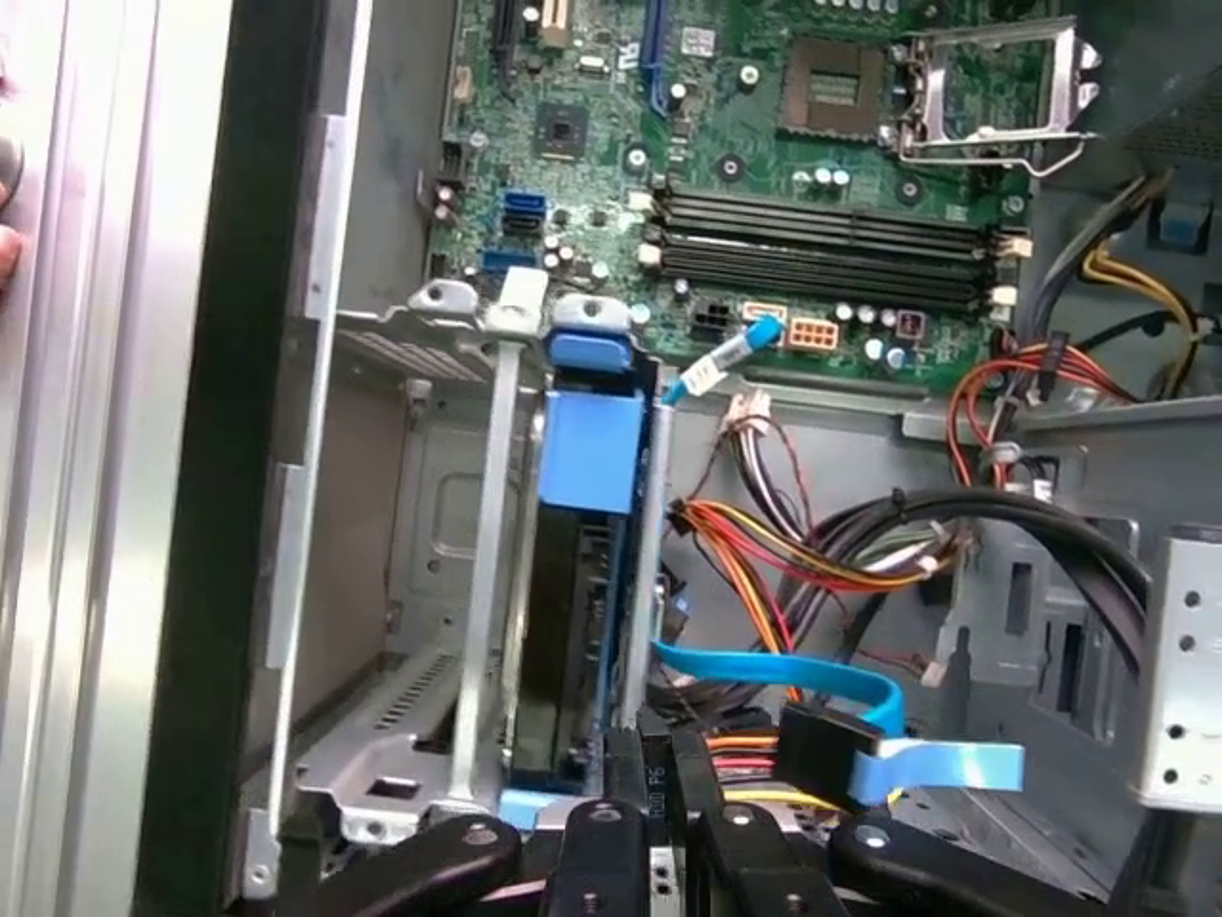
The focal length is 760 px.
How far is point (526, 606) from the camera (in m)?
0.179
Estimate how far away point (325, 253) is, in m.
0.163
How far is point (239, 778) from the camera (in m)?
0.161
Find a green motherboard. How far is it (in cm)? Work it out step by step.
Position in the image: (613, 109)
Edge pixels: (440, 195), (1026, 195)
Size in the image = 1026 - 440 = 586 px
Real size: about 24.2 cm
Distance from the camera = focal length * real size / size in the image = 760 * 24.2 / 586 = 31.4 cm
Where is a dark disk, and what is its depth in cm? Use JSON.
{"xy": [732, 167], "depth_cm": 31.3}
